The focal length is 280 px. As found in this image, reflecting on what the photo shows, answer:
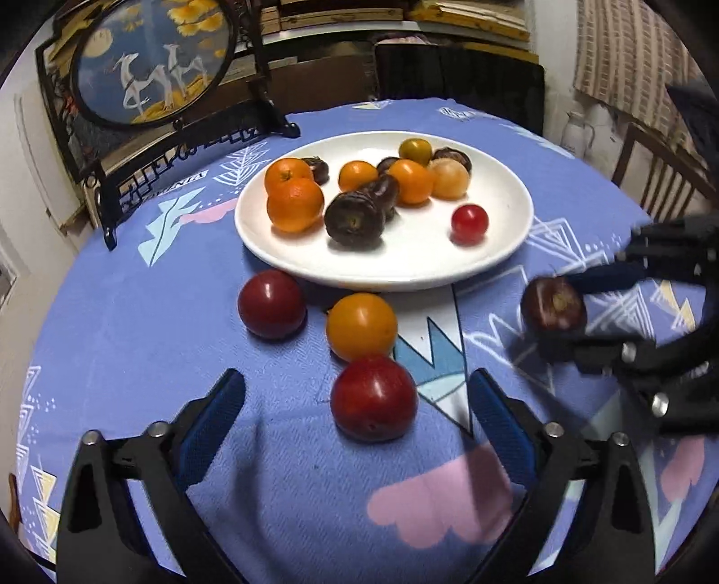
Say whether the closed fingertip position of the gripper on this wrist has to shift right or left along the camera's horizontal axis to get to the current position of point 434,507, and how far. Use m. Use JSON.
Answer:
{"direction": "right", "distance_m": 0.036}

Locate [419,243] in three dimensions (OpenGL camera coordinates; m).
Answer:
(0.047, 0.038, -0.198)

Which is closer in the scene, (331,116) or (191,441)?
(191,441)

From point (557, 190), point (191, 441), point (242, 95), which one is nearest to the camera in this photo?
point (191, 441)

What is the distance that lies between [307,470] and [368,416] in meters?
0.047

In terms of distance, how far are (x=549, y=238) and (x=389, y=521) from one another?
243 mm

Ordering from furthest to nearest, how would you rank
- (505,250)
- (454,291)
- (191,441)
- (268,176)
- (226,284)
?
(268,176)
(226,284)
(454,291)
(505,250)
(191,441)

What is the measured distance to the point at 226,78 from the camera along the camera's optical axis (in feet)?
2.672

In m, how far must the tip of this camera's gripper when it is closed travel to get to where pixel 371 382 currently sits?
0.025

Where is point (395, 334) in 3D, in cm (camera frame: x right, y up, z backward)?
(2.0, -2.0, -13.9)

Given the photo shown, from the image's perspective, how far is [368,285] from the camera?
0.140m

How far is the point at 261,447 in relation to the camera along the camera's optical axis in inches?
4.74

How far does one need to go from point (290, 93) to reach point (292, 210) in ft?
3.589

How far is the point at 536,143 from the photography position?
336 millimetres

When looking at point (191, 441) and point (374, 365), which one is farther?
point (374, 365)

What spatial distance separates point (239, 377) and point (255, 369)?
4.5 cm

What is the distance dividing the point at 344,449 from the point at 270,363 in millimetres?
66

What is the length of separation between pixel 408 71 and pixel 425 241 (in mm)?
2561

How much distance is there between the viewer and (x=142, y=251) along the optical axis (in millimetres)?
258

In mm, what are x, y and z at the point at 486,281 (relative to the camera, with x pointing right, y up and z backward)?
(91, 9, -176)

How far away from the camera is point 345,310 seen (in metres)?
0.134

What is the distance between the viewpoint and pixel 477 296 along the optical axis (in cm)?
17.0

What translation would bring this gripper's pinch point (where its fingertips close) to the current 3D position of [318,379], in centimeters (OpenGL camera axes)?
(-2.0, -1.1, -1.4)

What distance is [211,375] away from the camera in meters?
0.150

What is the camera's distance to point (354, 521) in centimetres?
9.4

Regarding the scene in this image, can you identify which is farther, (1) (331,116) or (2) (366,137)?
(1) (331,116)

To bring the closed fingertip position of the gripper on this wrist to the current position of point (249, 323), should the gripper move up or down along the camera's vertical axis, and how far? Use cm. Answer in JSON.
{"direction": "up", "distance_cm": 1.9}
